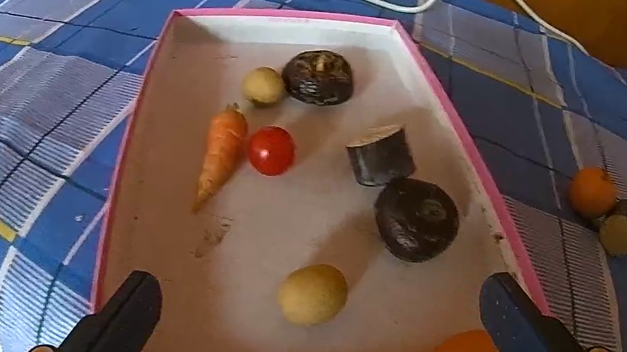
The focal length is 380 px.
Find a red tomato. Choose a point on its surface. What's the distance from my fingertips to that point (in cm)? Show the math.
Where the fingertips would meet: pixel (318, 260), depth ≈ 13.1 cm
Red tomato: pixel (272, 147), depth ≈ 19.6 cm
Ahead = object depth - fingertip depth = 19.6 - 13.1 = 6.5 cm
Right of the fingertips ≈ -2.4 cm
Down from the fingertips ≈ -4.2 cm
Distance = √(ahead² + right² + down²) = √(6.5² + (-2.4)² + (-4.2)²) = 8.1 cm
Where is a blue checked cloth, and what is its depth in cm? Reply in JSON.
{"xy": [40, 68], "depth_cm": 25.6}
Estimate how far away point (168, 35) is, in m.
0.258
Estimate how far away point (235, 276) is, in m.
0.166
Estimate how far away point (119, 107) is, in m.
0.233
